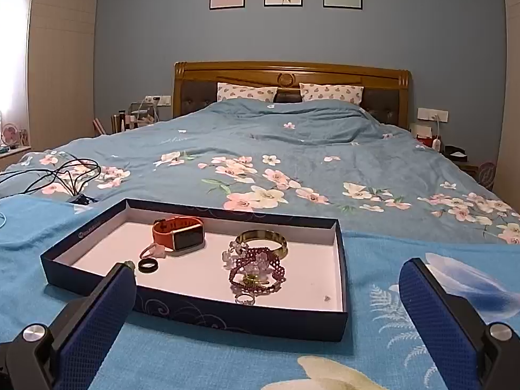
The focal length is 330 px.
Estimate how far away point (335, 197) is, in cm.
83.4
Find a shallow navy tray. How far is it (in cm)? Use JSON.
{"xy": [210, 317], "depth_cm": 24.5}
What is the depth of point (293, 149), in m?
1.305
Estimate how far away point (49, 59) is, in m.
2.123
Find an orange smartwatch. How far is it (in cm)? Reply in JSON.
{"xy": [179, 232], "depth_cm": 36.6}
